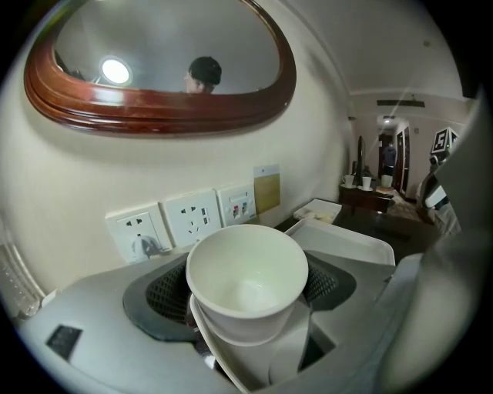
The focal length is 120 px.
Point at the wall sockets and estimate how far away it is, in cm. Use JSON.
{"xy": [192, 218], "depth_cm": 18.9}
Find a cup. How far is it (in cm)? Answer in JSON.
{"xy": [247, 276], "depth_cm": 10.6}
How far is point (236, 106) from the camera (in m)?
0.192
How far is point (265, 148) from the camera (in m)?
0.279
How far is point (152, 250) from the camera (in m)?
0.149
